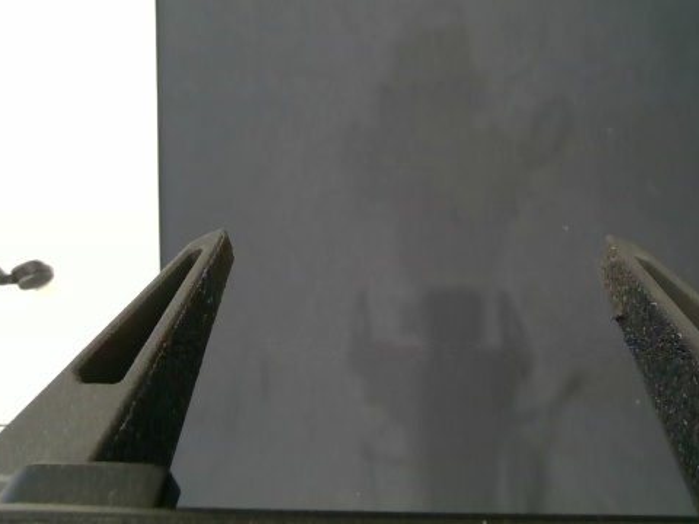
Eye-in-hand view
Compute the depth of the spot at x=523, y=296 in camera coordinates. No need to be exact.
13 inches
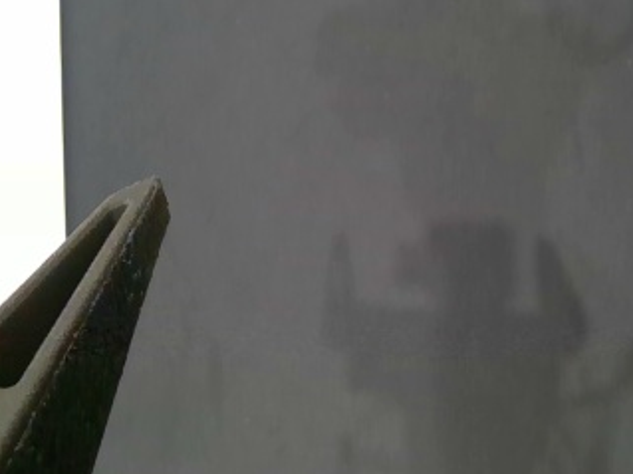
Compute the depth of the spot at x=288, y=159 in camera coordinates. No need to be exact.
14 inches
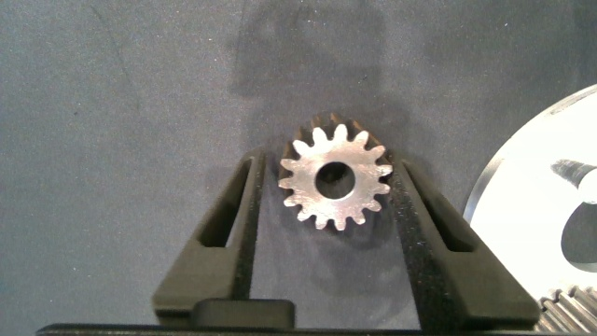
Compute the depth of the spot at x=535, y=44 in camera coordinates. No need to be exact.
5 inches
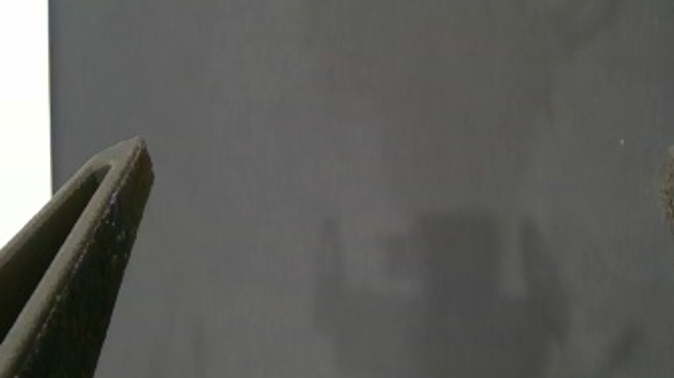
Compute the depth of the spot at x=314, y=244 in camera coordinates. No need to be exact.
14 inches
